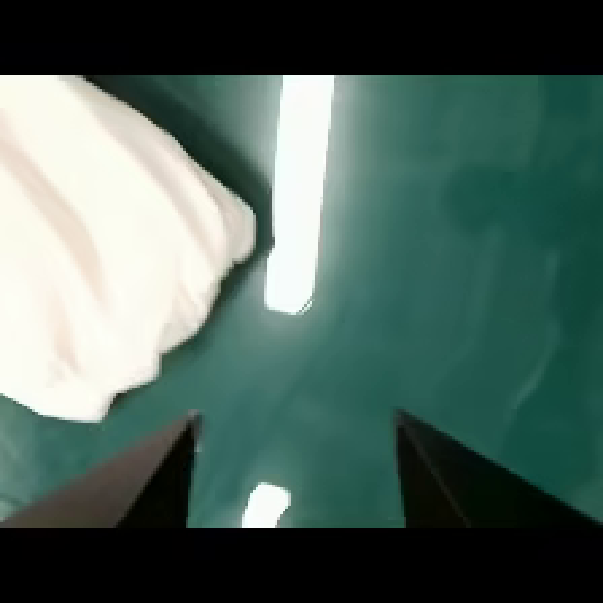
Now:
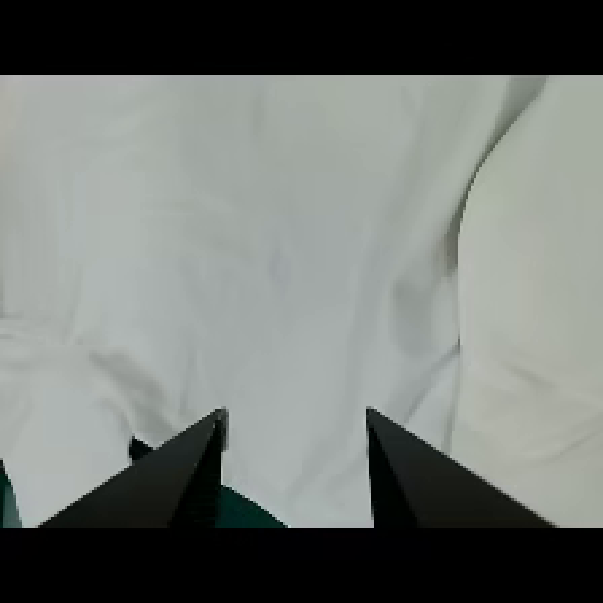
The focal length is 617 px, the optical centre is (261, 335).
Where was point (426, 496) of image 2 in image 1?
on the gripper
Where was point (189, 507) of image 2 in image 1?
on the gripper
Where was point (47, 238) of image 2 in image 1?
out of view
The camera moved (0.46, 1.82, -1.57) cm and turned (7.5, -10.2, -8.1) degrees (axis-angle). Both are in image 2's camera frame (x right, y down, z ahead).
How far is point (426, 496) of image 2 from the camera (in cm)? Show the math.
In image 1: it moves with the camera, so can't triangulate
Depth: about 11.4 cm
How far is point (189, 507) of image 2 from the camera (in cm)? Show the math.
In image 1: it moves with the camera, so can't triangulate
Depth: about 13.1 cm
